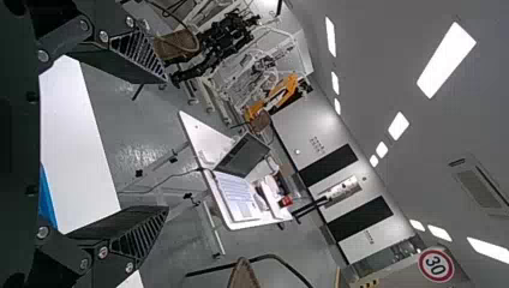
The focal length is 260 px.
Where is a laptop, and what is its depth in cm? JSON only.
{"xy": [250, 150], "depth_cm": 128.1}
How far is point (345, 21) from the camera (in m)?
4.598
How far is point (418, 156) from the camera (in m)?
4.884
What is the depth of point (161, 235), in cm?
171.3
